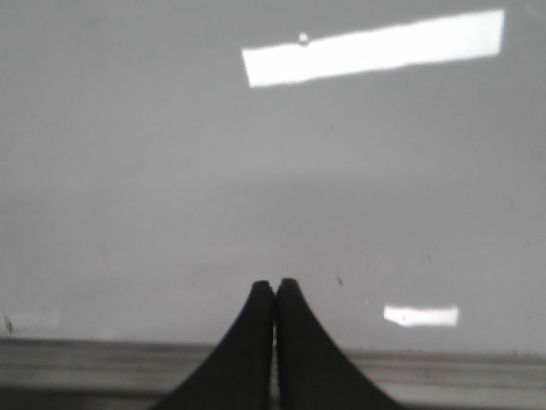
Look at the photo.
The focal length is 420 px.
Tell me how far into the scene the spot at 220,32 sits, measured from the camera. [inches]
7.6 inches
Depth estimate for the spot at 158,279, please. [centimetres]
18.2 centimetres
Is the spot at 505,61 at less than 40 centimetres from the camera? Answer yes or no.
yes
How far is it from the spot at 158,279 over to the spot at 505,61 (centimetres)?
17.3 centimetres
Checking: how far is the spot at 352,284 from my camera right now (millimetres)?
172 millimetres
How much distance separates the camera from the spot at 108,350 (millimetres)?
176 millimetres
